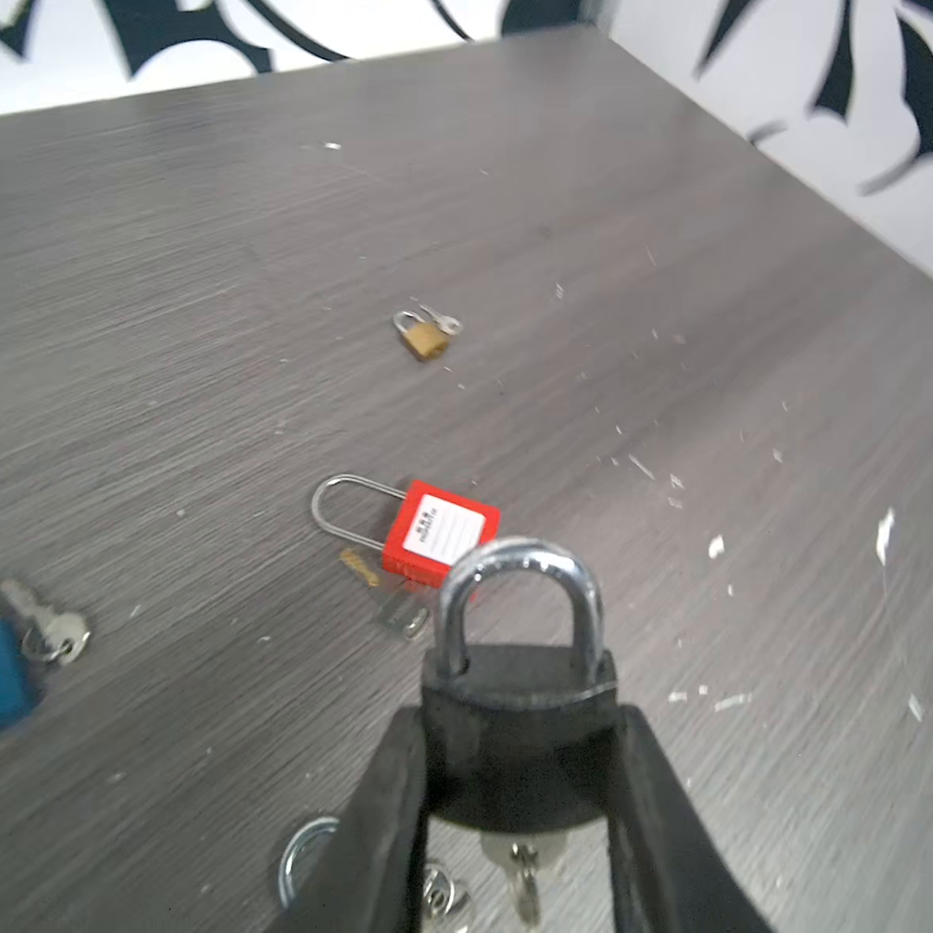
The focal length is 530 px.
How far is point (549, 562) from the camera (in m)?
0.081
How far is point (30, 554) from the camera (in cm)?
22.4
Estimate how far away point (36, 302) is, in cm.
29.0
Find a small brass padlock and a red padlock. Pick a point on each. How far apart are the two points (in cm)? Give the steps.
Small brass padlock: pixel (423, 334), depth ~ 31.8 cm
Red padlock: pixel (443, 524), depth ~ 24.3 cm
Offset in the image plane ~ 9.8 cm
Depth offset = 31.8 - 24.3 = 7.5 cm
Total distance = sqrt(offset in the image plane**2 + depth offset**2) = sqrt(9.8**2 + 7.5**2) = 12.3 cm
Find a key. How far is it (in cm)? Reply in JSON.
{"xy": [61, 626], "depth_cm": 20.9}
